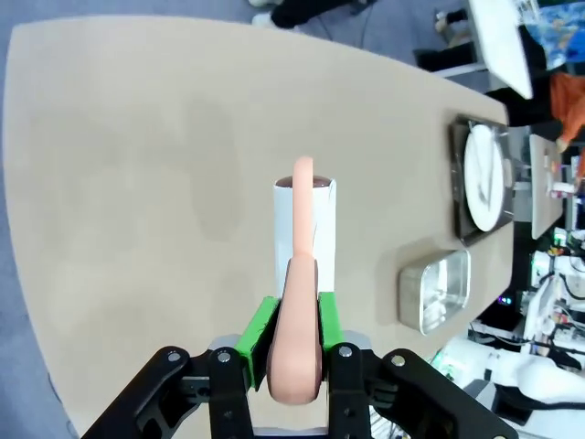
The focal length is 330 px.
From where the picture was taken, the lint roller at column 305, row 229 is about 7.3 inches away.
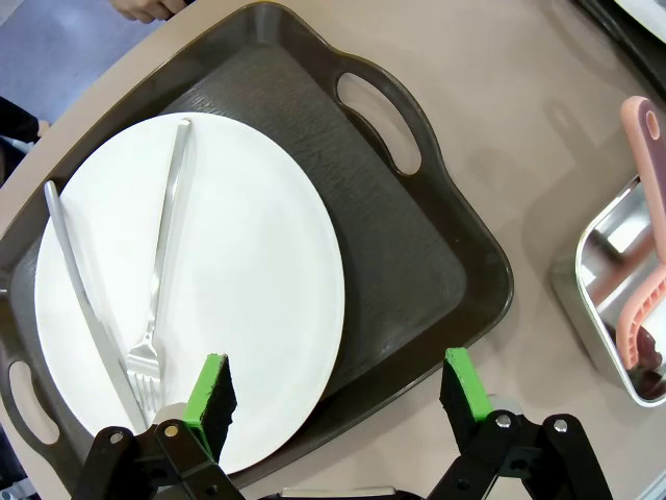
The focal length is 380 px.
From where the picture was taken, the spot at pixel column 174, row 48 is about 11.2 inches away.
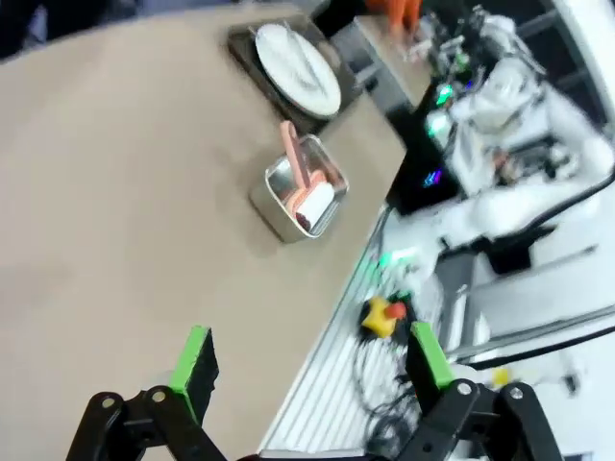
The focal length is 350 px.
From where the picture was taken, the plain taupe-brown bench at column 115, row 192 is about 14.6 inches away.
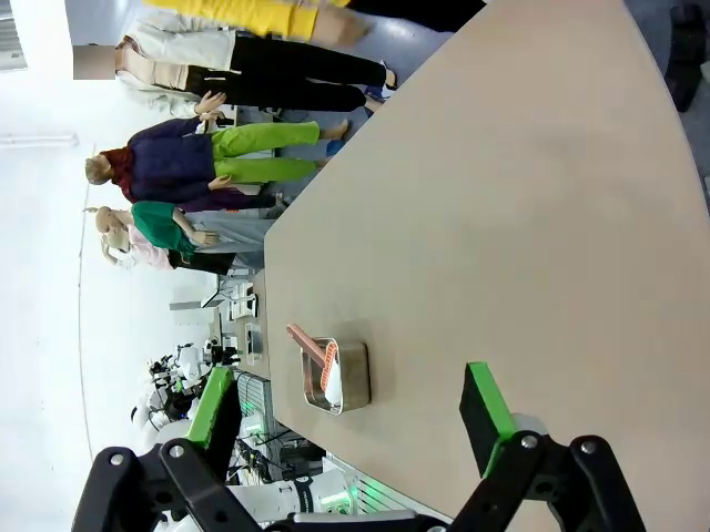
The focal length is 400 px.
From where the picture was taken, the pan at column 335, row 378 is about 25.8 inches away.
